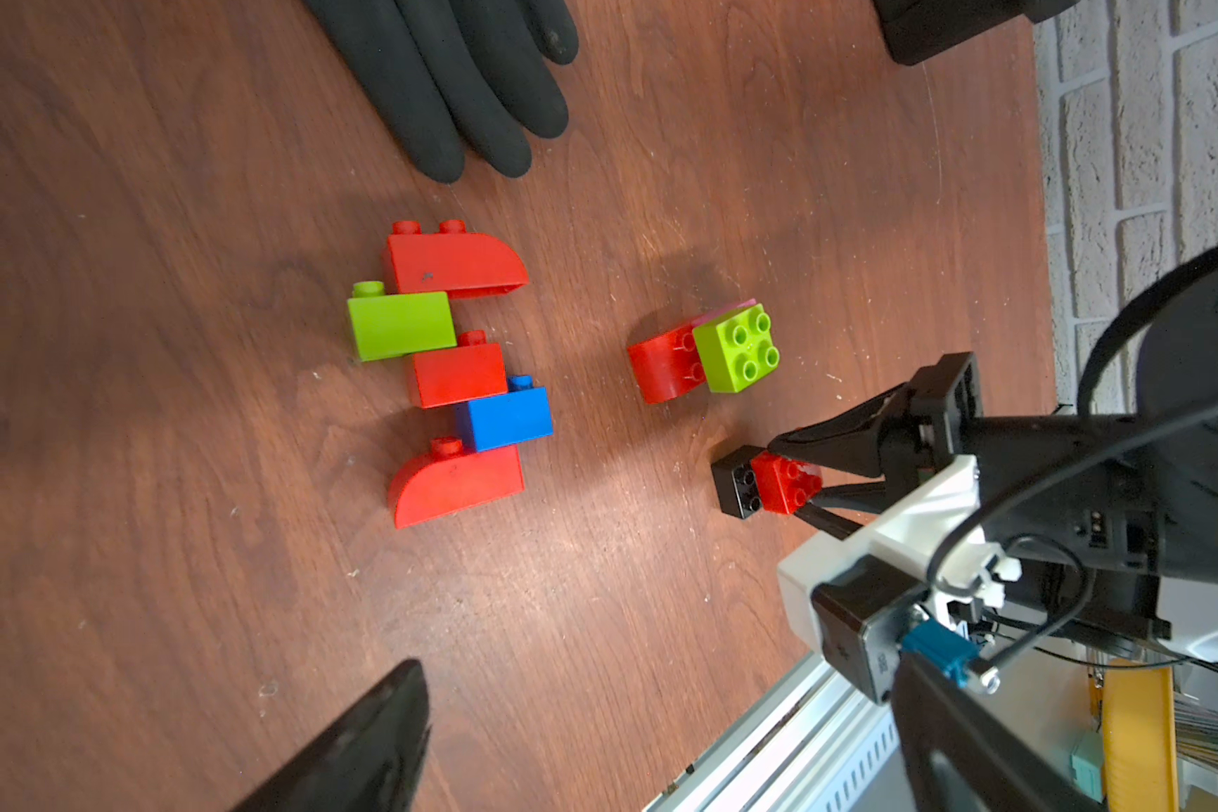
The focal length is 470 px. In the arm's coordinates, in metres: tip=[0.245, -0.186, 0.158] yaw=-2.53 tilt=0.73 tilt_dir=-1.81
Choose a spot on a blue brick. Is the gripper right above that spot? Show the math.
Blue brick: at (507, 417)
Where the gripper would land: (485, 514)
Error right in the picture ~ 0.001 m
Error up in the picture ~ 0.043 m
Picture right, in the arm's axes = (cos(yaw), sin(yaw)) = (cos(-2.53), sin(-2.53)) = (-0.819, -0.574)
Picture up, in the arm's axes = (-sin(yaw), cos(yaw)) = (0.574, -0.819)
Move = error right * picture right + error up * picture up = 0.001 * (-0.819, -0.574) + 0.043 * (0.574, -0.819) = (0.024, -0.036) m
Target = tip + move = (0.245, -0.186) + (0.024, -0.036) = (0.269, -0.222) m
Length of the move = sqrt(0.024**2 + (-0.036)**2) = 0.043 m
Lined up (within 0.02 m)? 0.043 >= 0.02, so no
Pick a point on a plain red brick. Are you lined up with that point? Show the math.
Plain red brick: at (458, 373)
Where the gripper would land: (485, 514)
Error right in the picture ~ -0.017 m
Error up in the picture ~ 0.059 m
Picture right, in the arm's axes = (cos(yaw), sin(yaw)) = (cos(-2.53), sin(-2.53)) = (-0.819, -0.574)
Picture up, in the arm's axes = (-sin(yaw), cos(yaw)) = (0.574, -0.819)
Move = error right * picture right + error up * picture up = -0.017 * (-0.819, -0.574) + 0.059 * (0.574, -0.819) = (0.048, -0.039) m
Target = tip + move = (0.245, -0.186) + (0.048, -0.039) = (0.293, -0.225) m
Length of the move = sqrt(0.048**2 + (-0.039)**2) = 0.062 m
Lined up (within 0.02 m)? 0.062 >= 0.02, so no
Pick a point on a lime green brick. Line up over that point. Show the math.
Lime green brick: at (401, 324)
Where the gripper would land: (485, 514)
Error right in the picture ~ -0.035 m
Error up in the picture ~ 0.075 m
Picture right, in the arm's axes = (cos(yaw), sin(yaw)) = (cos(-2.53), sin(-2.53)) = (-0.819, -0.574)
Picture up, in the arm's axes = (-sin(yaw), cos(yaw)) = (0.574, -0.819)
Move = error right * picture right + error up * picture up = -0.035 * (-0.819, -0.574) + 0.075 * (0.574, -0.819) = (0.072, -0.041) m
Target = tip + move = (0.245, -0.186) + (0.072, -0.041) = (0.317, -0.227) m
Length of the move = sqrt(0.072**2 + (-0.041)**2) = 0.083 m
Lined up already (within 0.02 m)? 0.083 >= 0.02, so no
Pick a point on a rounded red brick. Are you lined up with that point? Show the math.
Rounded red brick: at (452, 263)
Where the gripper would land: (485, 514)
Error right in the picture ~ -0.019 m
Error up in the picture ~ 0.097 m
Picture right, in the arm's axes = (cos(yaw), sin(yaw)) = (cos(-2.53), sin(-2.53)) = (-0.819, -0.574)
Picture up, in the arm's axes = (-sin(yaw), cos(yaw)) = (0.574, -0.819)
Move = error right * picture right + error up * picture up = -0.019 * (-0.819, -0.574) + 0.097 * (0.574, -0.819) = (0.071, -0.069) m
Target = tip + move = (0.245, -0.186) + (0.071, -0.069) = (0.316, -0.255) m
Length of the move = sqrt(0.071**2 + (-0.069)**2) = 0.099 m
Lined up (within 0.02 m)? 0.099 >= 0.02, so no
